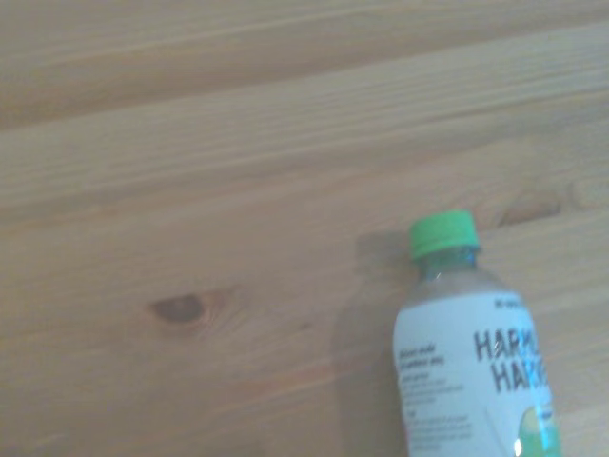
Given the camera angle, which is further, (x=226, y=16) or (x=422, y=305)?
(x=226, y=16)

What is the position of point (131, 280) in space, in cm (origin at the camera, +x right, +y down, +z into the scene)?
(-8.6, 2.5, 29.5)

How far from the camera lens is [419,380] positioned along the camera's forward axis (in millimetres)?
244

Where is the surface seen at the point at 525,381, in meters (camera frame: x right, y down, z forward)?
(0.089, 0.060, 0.236)

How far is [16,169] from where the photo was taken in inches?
12.29

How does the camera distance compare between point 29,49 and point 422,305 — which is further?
point 29,49

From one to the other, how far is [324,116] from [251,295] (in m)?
0.108

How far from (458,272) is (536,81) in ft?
0.476

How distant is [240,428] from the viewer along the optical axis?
0.903ft

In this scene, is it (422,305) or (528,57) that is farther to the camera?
(528,57)

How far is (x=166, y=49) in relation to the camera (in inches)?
13.25

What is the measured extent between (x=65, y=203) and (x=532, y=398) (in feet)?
0.790

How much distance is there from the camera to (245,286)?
29.6 cm

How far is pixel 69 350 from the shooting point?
0.934 feet

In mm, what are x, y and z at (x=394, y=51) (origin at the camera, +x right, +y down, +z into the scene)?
(53, -104, 339)

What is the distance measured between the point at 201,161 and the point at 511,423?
0.196 metres

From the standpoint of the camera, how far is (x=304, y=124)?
0.324 metres

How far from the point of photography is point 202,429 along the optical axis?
0.901 ft

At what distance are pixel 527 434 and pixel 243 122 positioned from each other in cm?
20.7

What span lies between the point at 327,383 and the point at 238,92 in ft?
0.543

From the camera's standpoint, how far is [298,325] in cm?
29.1
